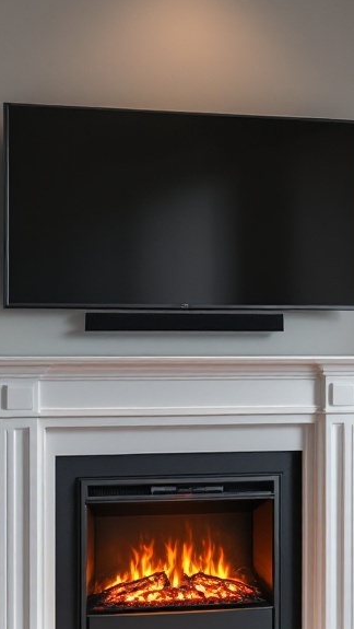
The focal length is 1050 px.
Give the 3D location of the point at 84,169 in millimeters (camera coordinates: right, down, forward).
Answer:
(-361, -566, 4127)

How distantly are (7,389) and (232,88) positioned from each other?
1.55m

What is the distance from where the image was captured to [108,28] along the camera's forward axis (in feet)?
13.9

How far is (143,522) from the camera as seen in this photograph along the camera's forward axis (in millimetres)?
4288

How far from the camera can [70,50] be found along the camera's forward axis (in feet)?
13.8

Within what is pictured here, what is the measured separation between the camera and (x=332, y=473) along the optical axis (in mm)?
4291

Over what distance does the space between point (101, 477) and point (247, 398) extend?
67 centimetres

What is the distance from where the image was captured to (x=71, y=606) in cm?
406

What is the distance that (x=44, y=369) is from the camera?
3.99 m

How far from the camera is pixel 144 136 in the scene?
13.7 ft

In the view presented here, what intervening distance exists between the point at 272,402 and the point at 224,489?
41 cm

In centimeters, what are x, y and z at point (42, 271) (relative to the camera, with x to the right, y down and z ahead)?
(-52, -16, 404)

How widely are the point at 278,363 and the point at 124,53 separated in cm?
139

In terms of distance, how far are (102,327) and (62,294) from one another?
20 cm

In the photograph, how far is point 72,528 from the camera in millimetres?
4095

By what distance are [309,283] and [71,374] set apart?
1.05m

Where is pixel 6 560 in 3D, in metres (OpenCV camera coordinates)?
(-0.66, 0.94, 3.96)

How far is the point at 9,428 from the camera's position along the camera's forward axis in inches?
157
